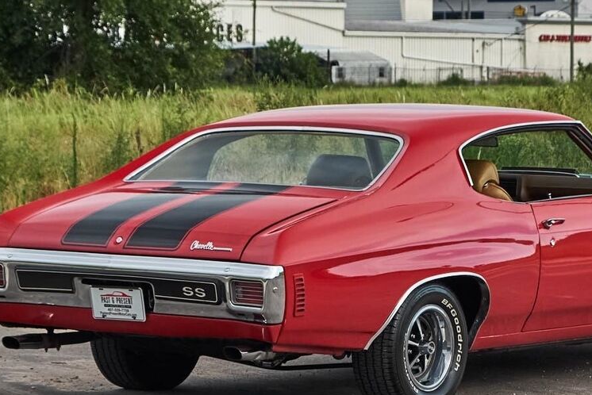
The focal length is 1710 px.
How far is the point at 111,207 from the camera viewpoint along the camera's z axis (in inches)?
322

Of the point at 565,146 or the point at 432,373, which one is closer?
the point at 432,373

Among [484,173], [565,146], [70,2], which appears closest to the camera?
[484,173]

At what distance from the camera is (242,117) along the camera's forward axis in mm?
9223

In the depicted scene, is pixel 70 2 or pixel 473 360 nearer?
pixel 473 360

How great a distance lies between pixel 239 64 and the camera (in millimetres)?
61062

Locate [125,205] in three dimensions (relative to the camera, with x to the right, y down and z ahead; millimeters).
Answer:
(-806, 40, 8181)

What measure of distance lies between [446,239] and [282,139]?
1.13 meters

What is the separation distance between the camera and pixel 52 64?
152ft

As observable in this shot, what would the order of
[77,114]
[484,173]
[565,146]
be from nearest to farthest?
[484,173]
[565,146]
[77,114]

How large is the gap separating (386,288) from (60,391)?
2260 mm

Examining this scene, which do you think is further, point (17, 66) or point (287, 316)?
point (17, 66)

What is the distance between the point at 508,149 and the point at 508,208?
406 inches

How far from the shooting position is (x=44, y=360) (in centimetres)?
1044

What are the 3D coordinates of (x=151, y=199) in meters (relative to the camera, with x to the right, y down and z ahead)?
(-0.69, 0.01, 8.24)

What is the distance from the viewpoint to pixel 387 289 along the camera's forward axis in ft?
25.6

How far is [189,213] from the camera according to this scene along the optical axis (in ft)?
25.7

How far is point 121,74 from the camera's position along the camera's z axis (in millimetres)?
45980

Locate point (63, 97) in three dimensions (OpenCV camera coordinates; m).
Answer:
(-3.69, -1.58, 27.59)

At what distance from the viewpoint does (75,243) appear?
7937mm

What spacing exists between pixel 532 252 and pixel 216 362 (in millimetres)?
2522

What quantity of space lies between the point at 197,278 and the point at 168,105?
16.9m

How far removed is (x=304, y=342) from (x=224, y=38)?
41.5 m
